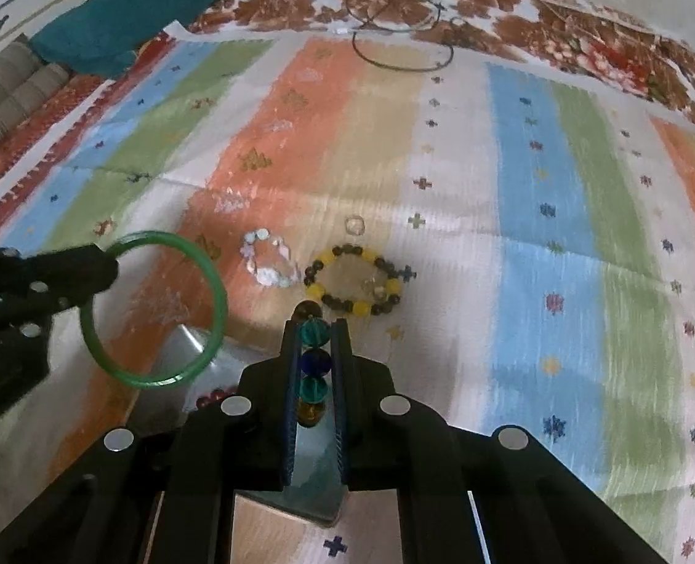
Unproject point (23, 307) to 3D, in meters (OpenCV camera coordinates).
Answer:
(-0.109, 0.012, 0.093)

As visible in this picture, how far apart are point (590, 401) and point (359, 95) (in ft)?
1.511

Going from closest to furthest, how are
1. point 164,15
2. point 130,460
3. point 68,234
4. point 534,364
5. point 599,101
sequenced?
point 130,460 → point 534,364 → point 68,234 → point 599,101 → point 164,15

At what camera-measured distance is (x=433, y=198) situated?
14.82 inches

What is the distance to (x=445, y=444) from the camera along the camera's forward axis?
6.6cm

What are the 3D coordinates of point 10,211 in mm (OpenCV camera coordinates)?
(-479, -87, 374)

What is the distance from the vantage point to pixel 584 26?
586mm

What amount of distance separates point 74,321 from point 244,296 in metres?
0.176

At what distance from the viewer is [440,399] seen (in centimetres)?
27.1

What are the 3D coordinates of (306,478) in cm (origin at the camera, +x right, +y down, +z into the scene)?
(-2.7, 14.0, 24.1)

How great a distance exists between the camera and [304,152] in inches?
16.38

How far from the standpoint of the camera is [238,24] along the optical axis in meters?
0.644

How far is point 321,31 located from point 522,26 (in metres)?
0.434

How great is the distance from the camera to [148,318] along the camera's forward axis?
0.298m

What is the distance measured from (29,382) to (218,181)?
343 millimetres

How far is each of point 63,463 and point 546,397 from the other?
39.6cm

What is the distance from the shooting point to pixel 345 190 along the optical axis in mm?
384

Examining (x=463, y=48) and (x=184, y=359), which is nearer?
(x=184, y=359)

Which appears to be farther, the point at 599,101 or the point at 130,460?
the point at 599,101

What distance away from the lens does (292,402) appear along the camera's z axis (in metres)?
0.084

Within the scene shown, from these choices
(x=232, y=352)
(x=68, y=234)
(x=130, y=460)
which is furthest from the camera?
(x=68, y=234)

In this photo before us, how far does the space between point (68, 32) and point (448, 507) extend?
0.990 m

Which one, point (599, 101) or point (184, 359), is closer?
point (184, 359)
